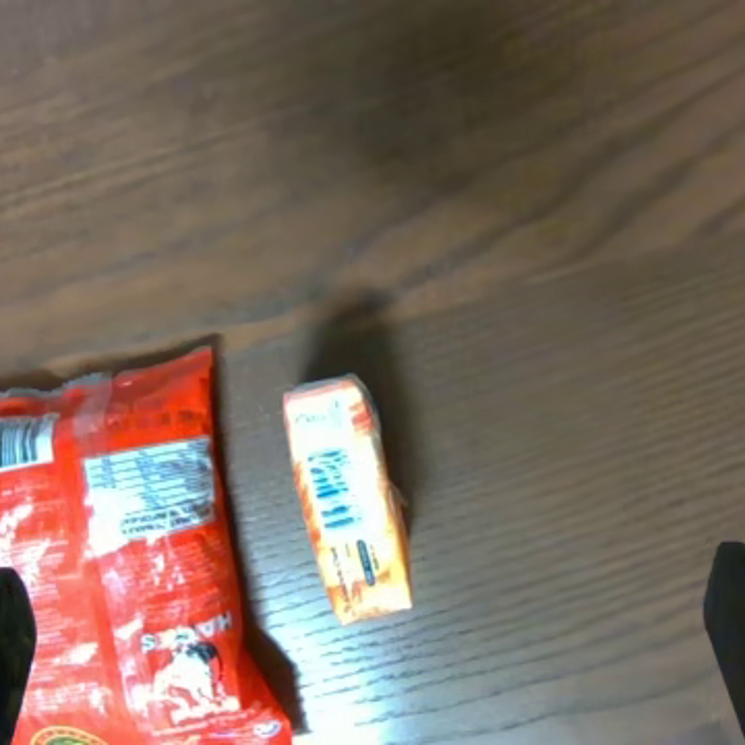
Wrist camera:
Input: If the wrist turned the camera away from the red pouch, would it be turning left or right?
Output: right
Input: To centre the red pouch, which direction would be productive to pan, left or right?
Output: left
